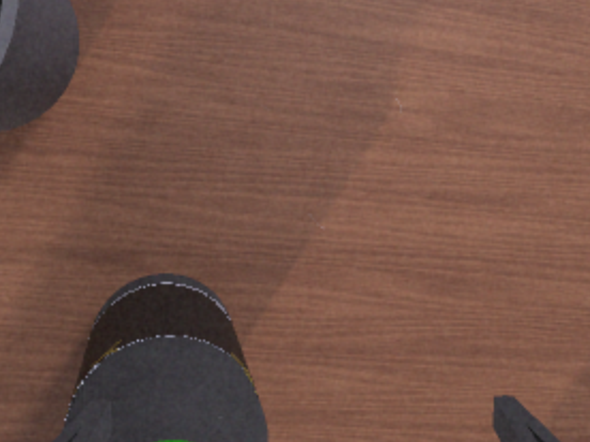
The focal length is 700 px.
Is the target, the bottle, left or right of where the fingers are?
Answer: Left.
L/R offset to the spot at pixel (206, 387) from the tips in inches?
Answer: Left: 0.9 inches.
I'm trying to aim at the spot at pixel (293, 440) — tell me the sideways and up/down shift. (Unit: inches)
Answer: Left: 0.1 inches, down: 3.2 inches.
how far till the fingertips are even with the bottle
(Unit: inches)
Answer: 0.9 inches.
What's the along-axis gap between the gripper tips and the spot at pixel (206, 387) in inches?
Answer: 1.4 inches.
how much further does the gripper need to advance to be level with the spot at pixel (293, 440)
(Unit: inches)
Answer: 5.1 inches.
